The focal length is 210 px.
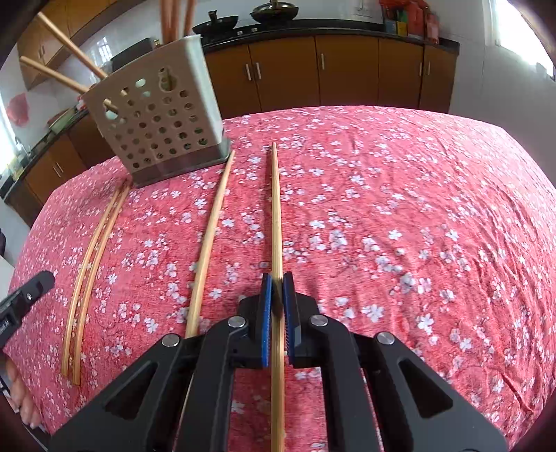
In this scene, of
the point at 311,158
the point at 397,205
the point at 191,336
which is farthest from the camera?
the point at 311,158

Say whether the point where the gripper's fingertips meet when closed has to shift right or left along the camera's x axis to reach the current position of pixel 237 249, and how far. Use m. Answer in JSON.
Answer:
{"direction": "left", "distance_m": 0.030}

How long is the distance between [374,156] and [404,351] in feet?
0.638

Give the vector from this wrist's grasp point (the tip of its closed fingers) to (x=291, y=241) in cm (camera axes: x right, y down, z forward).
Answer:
(0.8, -2.6, 2.0)

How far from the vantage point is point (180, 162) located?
21.5 centimetres

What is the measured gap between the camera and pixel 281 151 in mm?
223

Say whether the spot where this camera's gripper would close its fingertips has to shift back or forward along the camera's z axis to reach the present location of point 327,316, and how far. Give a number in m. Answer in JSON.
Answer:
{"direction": "back", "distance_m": 0.049}

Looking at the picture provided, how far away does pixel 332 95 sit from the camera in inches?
45.17

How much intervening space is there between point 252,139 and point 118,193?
19.5cm

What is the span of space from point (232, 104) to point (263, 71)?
11.17 inches

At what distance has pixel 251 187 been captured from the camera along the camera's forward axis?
191mm

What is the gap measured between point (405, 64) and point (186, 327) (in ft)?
5.425

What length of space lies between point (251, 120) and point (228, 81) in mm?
1036

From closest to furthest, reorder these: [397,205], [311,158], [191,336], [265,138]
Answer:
[191,336] → [397,205] → [311,158] → [265,138]

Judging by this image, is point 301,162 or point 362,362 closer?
point 362,362

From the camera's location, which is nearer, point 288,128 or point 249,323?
point 249,323

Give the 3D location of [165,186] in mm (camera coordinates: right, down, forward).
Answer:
(-128, -45, 217)

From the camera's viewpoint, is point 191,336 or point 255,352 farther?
point 191,336

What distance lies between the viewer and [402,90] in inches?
42.54

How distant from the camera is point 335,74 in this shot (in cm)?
103.4

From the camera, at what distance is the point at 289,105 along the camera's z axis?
1.197m

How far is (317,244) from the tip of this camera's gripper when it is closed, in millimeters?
39

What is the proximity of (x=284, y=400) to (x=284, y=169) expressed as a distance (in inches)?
7.32

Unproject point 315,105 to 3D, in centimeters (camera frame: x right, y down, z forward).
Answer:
(23.8, -76.6, 120.5)

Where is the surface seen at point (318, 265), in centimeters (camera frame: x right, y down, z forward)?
(2.6, 2.6, 13.5)

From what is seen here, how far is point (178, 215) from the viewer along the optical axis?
182 mm

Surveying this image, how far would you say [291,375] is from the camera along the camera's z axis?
3.73 inches
